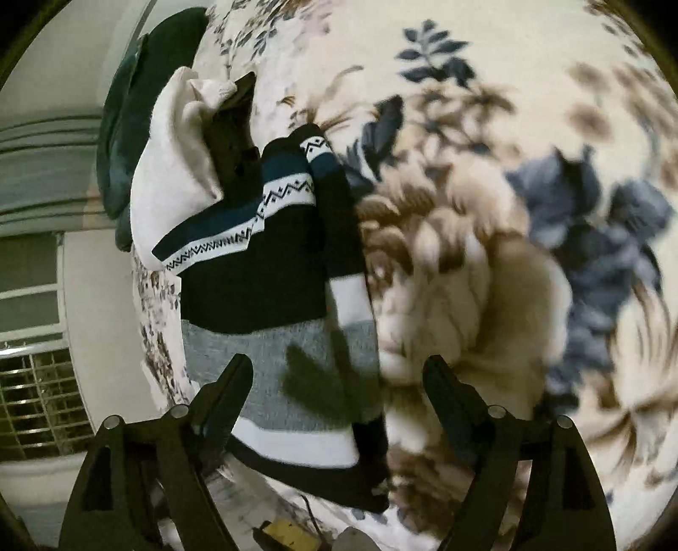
Query: Less than 15 in between the lens and the spot at pixel x=256, y=117?
(A) No
(B) Yes
Result: (B) Yes
Query: What depth does the camera see the spot at pixel x=352, y=262 at?
(A) 4 in
(B) 6 in
Result: (B) 6 in
Query: How far away does the spot at pixel x=184, y=214 sit from the point where this was shot?
(A) 7 in
(B) 10 in
(C) 15 in
Result: (B) 10 in
Query: Camera-to-spot at pixel x=188, y=189 range?
(A) 9 in
(B) 5 in
(C) 19 in
Result: (A) 9 in
Query: Tell me the distance from the camera to the spot at pixel x=249, y=145.
(A) 10 in
(B) 6 in
(C) 17 in
Result: (A) 10 in
Query: Would you say the spot at pixel x=118, y=208 or the spot at pixel x=163, y=115 is farther from the camera?
(A) the spot at pixel x=163, y=115
(B) the spot at pixel x=118, y=208
Result: (B) the spot at pixel x=118, y=208
